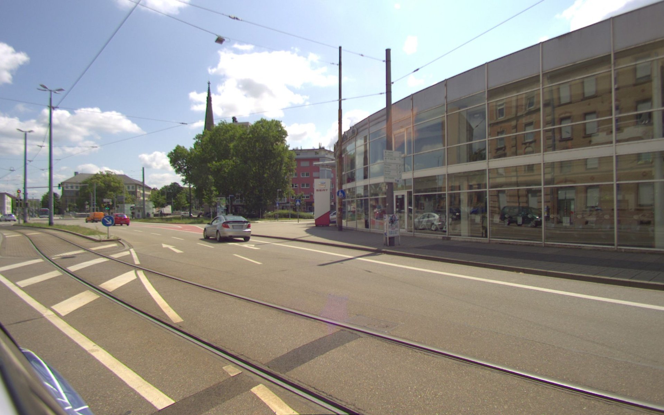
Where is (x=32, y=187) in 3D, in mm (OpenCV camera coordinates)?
(-44898, -2717, 52597)

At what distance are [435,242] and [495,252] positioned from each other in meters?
3.92

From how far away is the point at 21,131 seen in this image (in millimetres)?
51581

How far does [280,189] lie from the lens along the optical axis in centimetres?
6649

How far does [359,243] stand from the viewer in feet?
51.8

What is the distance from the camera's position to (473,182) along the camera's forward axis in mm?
15770

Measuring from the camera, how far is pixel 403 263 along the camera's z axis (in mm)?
9883

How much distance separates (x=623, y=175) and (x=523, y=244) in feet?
14.2

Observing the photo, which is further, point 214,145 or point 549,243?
point 214,145

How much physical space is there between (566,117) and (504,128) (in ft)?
9.97

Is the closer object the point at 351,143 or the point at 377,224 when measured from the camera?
the point at 377,224

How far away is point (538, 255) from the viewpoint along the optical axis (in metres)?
10.3

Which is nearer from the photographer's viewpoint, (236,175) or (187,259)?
(187,259)

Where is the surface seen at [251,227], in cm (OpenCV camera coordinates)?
(-397, 108, 1812)

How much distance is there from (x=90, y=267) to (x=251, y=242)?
9.64 meters

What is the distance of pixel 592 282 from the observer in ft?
23.7

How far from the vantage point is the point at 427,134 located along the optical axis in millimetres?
21217

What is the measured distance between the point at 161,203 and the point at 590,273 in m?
66.2

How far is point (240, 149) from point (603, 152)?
59496 mm

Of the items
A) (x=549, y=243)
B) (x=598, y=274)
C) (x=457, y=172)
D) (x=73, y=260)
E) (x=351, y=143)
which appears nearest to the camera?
(x=598, y=274)

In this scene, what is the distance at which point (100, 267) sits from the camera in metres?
9.16

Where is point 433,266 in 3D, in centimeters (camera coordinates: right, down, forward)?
(291, 160, 944)

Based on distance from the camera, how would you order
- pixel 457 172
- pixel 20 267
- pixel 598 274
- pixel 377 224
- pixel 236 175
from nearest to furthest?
pixel 598 274 < pixel 20 267 < pixel 457 172 < pixel 377 224 < pixel 236 175
